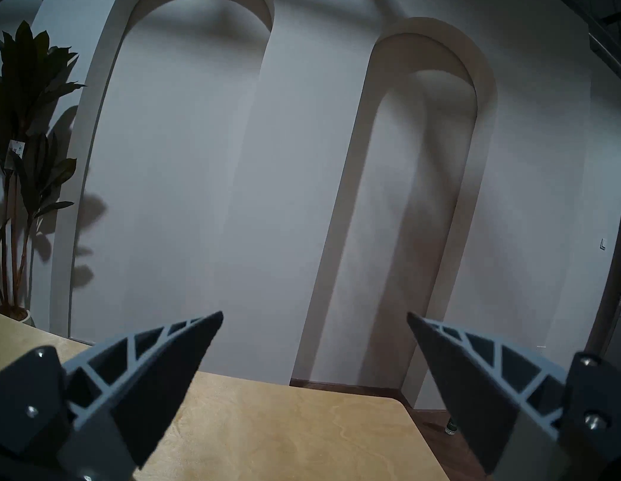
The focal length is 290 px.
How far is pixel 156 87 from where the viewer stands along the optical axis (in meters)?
1.366

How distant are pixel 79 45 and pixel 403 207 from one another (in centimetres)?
188.2

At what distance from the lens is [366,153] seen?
1.588m

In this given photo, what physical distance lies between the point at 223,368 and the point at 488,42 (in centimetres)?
230.2

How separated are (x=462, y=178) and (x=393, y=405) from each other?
1615mm

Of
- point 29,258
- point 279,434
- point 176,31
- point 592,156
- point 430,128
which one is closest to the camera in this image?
point 279,434

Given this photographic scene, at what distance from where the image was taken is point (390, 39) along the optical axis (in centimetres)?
151.1

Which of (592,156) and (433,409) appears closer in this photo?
(433,409)

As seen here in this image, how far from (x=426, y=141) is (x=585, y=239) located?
164.7 centimetres

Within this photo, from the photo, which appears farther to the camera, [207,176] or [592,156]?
[592,156]

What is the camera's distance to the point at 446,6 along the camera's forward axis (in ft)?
4.419

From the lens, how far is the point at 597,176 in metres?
1.900

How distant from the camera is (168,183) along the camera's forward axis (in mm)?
1443

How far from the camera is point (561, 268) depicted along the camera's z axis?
171.2 cm

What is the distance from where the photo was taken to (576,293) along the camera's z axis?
200.8cm

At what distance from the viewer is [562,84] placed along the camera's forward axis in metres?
1.529

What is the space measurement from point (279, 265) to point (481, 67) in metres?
1.605

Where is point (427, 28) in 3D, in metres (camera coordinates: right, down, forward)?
(0.647, -1.181, 1.431)

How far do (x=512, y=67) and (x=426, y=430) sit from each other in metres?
2.128

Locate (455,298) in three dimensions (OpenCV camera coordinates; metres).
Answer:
(0.827, 0.332, 1.587)

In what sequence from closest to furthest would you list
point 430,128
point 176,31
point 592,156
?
1. point 176,31
2. point 430,128
3. point 592,156

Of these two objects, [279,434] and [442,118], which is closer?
[279,434]

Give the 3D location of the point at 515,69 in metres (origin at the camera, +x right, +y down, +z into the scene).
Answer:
(1.208, -1.011, 1.459)
